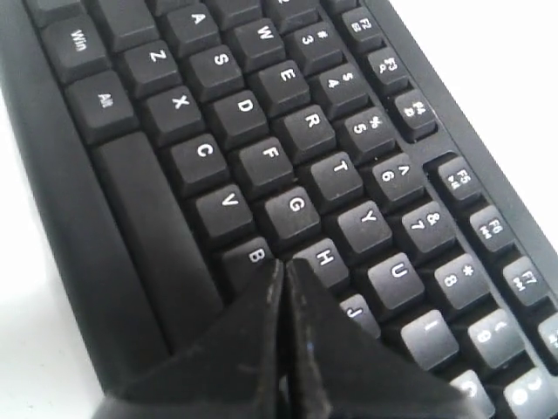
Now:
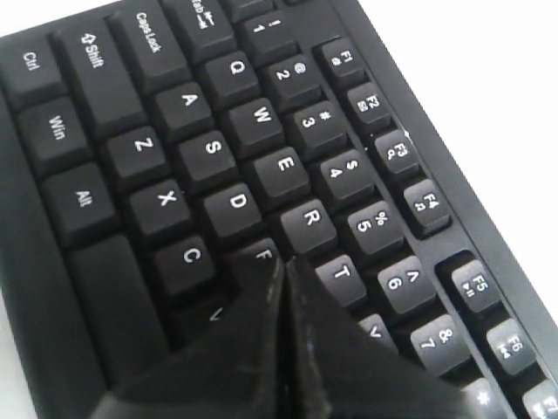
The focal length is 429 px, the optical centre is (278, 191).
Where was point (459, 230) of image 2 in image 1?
[444, 135]
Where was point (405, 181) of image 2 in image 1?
[396, 92]
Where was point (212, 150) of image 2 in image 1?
[220, 62]
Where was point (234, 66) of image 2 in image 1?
out of view
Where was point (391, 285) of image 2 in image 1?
[384, 178]
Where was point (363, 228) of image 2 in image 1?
[358, 130]
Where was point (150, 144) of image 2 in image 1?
[163, 56]
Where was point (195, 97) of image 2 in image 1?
[203, 16]
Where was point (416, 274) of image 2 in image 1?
[406, 169]
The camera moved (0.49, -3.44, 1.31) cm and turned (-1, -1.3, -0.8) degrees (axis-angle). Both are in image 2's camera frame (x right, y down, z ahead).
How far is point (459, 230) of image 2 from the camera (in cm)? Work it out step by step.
In image 1: (444, 135)
Lens distortion: small
With the camera's turn undone = (444, 135) rotated by (1, 1.3, 0.8) degrees = (457, 129)
Parallax in y = 129 - 230 = -101 px
Pixels from centre = 129 - 191 = -62 px
Depth = (focal length * move down - pixels from centre * move ahead) / parallax = (429 * (-3.44) - (-62) * 1.31) / (-101) = (-1475.76 - (-81.22)) / (-101) = -1394.54 / (-101) = 13.8 cm
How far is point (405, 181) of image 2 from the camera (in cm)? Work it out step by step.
In image 1: (396, 92)
Lens distortion: small
With the camera's turn undone = (396, 92) rotated by (1, 1.3, 0.8) degrees = (408, 85)
Parallax in y = 85 - 181 = -96 px
Pixels from centre = 85 - 191 = -106 px
Depth = (focal length * move down - pixels from centre * move ahead) / parallax = (429 * (-3.44) - (-106) * 1.31) / (-96) = (-1475.76 - (-138.86)) / (-96) = -1336.9 / (-96) = 13.9 cm
